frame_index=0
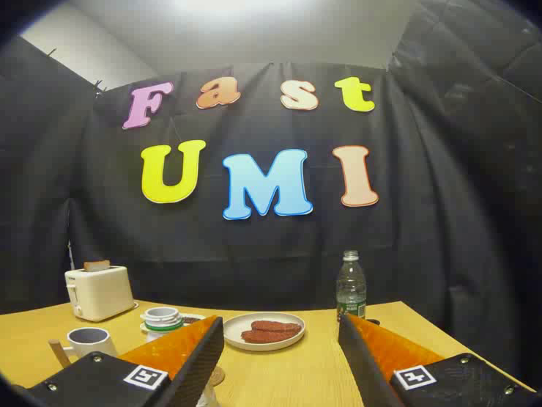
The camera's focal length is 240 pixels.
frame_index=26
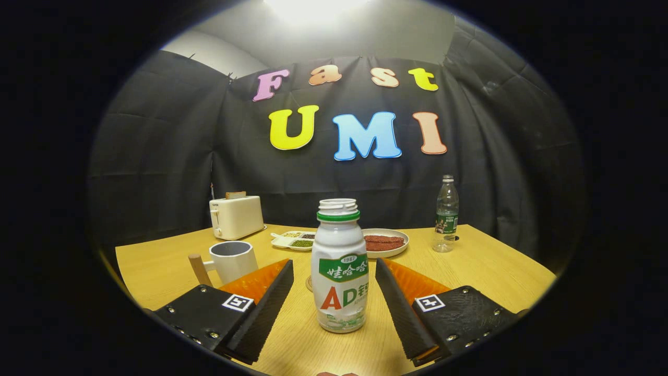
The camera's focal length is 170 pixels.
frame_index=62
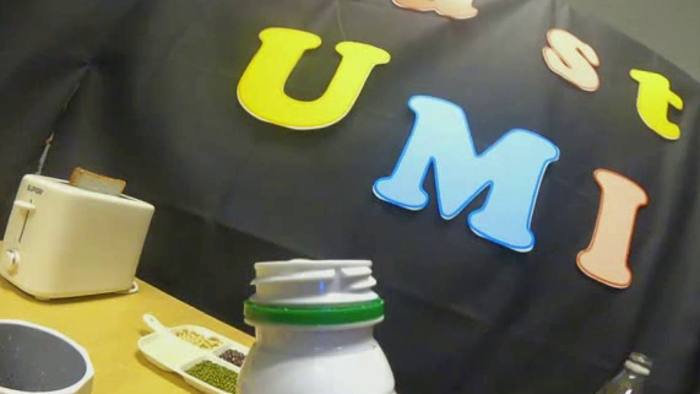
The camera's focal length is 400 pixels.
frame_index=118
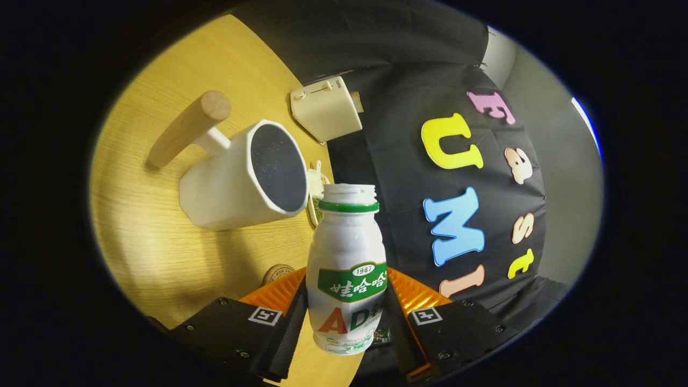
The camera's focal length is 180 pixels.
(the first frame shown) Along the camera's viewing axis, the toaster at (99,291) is 0.502 meters out.
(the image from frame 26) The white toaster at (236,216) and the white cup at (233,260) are 0.367 meters apart.
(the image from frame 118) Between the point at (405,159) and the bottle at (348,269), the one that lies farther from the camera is the point at (405,159).
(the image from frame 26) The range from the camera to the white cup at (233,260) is 0.203 meters.
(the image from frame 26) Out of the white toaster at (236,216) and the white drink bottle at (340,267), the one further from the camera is the white toaster.
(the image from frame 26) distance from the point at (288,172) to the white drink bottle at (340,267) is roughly 0.774 meters
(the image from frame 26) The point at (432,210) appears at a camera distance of 0.748 meters.
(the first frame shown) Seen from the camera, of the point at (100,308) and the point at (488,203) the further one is the point at (488,203).
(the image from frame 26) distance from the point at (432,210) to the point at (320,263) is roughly 0.779 meters
